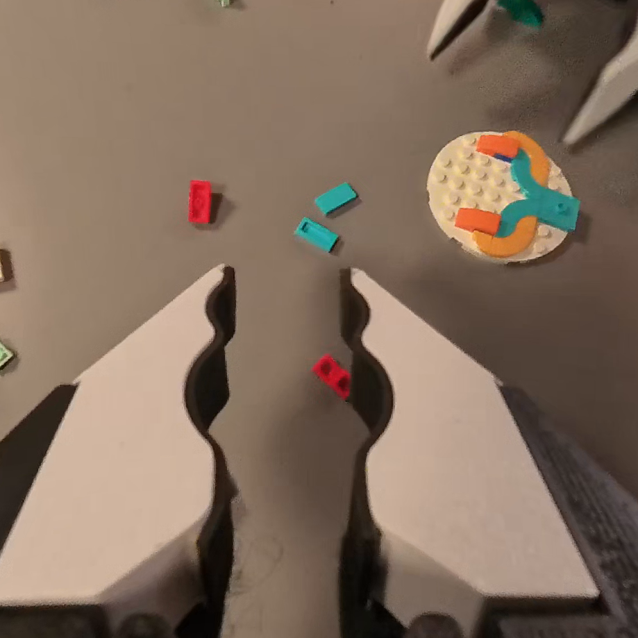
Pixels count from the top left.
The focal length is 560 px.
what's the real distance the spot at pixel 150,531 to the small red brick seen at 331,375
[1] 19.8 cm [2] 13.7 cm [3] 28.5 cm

[2]

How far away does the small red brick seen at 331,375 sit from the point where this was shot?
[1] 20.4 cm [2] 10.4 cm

[1]

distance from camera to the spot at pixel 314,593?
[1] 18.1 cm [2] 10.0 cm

[1]

